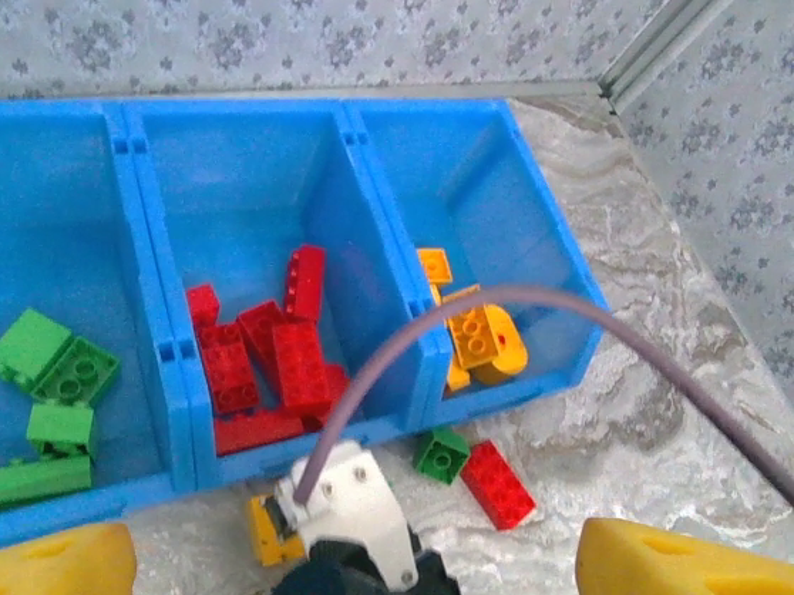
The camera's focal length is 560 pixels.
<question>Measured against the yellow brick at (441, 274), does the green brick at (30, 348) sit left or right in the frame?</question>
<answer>Left.</answer>
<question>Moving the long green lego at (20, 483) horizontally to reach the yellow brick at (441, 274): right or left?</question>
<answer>Right.</answer>
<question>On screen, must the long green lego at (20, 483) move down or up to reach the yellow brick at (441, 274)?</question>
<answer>Up.</answer>
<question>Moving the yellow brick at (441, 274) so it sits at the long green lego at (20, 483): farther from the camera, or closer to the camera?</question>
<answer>Closer.</answer>
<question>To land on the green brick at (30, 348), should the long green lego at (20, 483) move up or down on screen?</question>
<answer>Up.</answer>
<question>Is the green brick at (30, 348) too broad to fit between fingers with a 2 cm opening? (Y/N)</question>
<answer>Y.</answer>
